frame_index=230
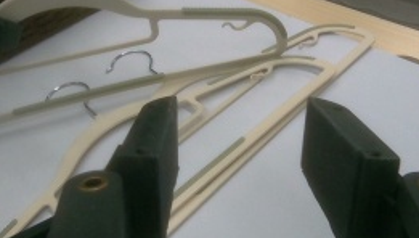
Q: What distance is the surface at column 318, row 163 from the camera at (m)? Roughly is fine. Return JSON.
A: {"result_m": 0.09}
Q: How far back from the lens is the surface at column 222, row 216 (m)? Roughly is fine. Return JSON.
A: {"result_m": 0.27}
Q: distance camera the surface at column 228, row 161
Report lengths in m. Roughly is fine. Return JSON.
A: {"result_m": 0.30}
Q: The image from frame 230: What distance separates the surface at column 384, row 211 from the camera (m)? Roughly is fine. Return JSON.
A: {"result_m": 0.07}
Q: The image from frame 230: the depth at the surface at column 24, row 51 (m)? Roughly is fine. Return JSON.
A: {"result_m": 0.43}
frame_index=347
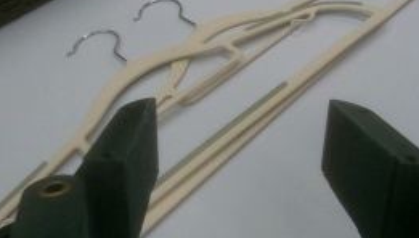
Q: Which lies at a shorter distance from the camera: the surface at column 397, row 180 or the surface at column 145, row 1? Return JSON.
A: {"result": "surface at column 397, row 180"}
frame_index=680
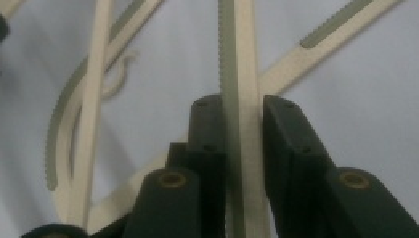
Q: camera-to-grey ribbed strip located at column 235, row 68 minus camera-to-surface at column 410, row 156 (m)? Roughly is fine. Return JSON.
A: {"result_m": -0.05}
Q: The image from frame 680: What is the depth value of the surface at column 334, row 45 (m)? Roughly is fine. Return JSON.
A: {"result_m": 0.15}
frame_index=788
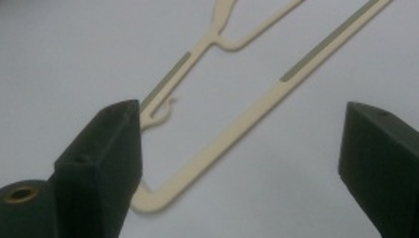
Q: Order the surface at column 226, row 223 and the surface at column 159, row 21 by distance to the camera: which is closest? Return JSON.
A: {"result": "surface at column 226, row 223"}
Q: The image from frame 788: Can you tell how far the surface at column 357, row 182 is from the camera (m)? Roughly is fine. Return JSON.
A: {"result_m": 0.09}
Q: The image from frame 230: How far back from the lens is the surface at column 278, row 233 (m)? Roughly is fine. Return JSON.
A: {"result_m": 0.25}
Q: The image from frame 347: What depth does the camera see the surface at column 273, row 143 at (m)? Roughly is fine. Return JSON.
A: {"result_m": 0.25}
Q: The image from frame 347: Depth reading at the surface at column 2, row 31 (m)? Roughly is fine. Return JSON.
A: {"result_m": 0.38}
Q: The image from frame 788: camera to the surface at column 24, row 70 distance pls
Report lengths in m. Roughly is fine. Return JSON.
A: {"result_m": 0.30}
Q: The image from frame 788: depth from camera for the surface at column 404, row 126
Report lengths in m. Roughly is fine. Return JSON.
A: {"result_m": 0.08}
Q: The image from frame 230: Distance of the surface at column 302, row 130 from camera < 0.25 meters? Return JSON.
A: {"result": false}
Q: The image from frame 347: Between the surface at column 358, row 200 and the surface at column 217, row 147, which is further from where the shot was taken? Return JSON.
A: {"result": "surface at column 217, row 147"}
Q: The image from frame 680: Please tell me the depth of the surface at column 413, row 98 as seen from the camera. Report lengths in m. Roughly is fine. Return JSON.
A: {"result_m": 0.14}
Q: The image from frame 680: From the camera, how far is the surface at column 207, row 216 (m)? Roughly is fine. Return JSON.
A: {"result_m": 0.08}
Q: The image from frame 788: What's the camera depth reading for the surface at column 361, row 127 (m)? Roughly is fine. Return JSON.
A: {"result_m": 0.09}
